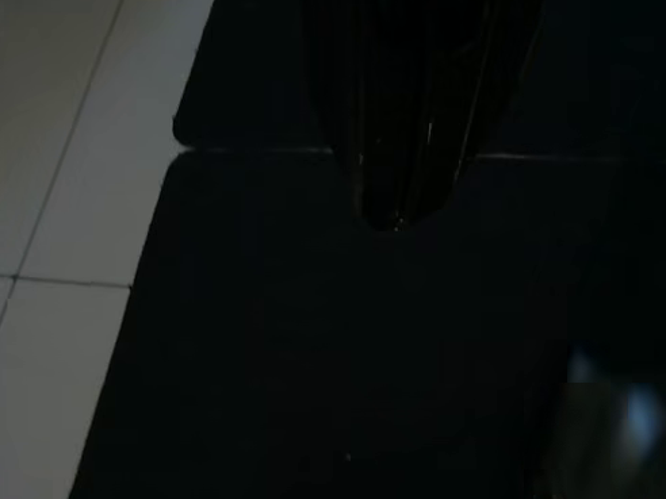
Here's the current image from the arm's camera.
Quick one: depth of the surface at (367, 42) (cm)?
The surface at (367, 42) appears at a camera distance of 6.6 centimeters.
I need to know if the surface at (364, 30) is closer than 10 centimeters to the camera.
Yes.
Tell me how far into the scene the surface at (352, 141) sits, measured from the camera. Answer in cm.
Looking through the camera, the surface at (352, 141) is about 8.0 centimeters away.
Report the point-to-point distance between the surface at (364, 30) and the surface at (352, 141). Answer in cm.
The direct distance between the surface at (364, 30) and the surface at (352, 141) works out to 1.8 centimeters.
How long would a straight line from the surface at (418, 158) to the surface at (367, 42) be (cm)?
Taking depth into account, the surface at (418, 158) and the surface at (367, 42) are 2.1 centimeters apart.
From where this photo was taken, how far away is the surface at (418, 158) (cm)?
The picture puts the surface at (418, 158) at a depth of 8.2 centimeters.
